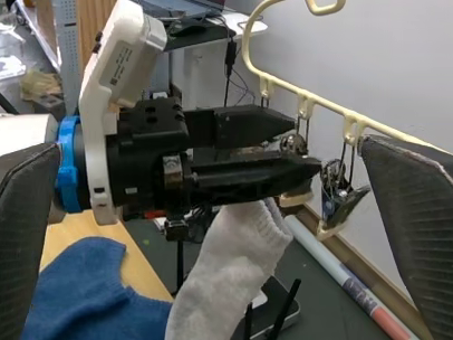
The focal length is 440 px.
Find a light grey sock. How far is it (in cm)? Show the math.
Position in the image: (247, 238)
Edges: (193, 269), (250, 301)
Size in pixels = √((250 - 193)² + (301 - 269)²) = 65 px
True size ≈ 4.0 cm
Depth = focal length × true size / size in pixels = 440 × 4.0 / 65 = 27.1 cm
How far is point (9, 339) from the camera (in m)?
0.073
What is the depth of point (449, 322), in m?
0.073
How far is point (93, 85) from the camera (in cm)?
19.9
